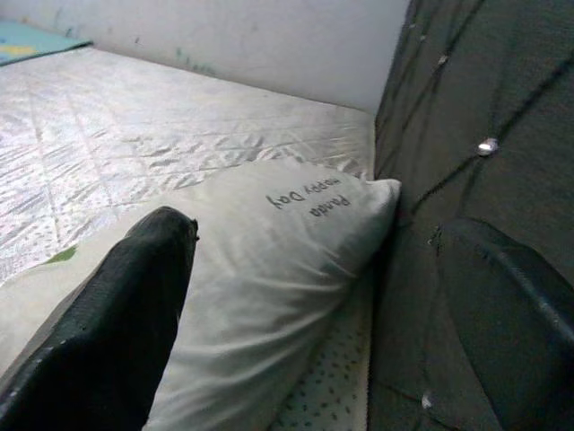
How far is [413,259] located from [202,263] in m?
0.239

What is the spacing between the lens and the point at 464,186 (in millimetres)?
335

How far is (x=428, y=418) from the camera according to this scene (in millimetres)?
286

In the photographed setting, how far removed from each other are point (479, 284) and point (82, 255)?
40.9cm

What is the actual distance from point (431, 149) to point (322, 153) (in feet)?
1.790

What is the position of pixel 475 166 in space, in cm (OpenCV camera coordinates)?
(16.4, -3.9, 32.1)

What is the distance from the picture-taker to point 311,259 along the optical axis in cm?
43.7

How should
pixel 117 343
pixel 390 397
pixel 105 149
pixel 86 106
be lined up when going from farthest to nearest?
pixel 86 106, pixel 105 149, pixel 390 397, pixel 117 343

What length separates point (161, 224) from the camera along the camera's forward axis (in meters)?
0.085

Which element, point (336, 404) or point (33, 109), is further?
point (33, 109)

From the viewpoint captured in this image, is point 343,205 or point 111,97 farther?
point 111,97

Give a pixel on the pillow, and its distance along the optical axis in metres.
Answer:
(269, 242), 0.423 metres

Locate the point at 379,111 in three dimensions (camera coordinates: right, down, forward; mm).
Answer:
(302, -328, 1209)

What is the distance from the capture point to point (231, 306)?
353 millimetres

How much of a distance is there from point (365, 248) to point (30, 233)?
20.76 inches

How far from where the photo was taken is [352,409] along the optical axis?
0.435 m

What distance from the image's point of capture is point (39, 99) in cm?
100.9

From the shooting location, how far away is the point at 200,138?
0.966 m
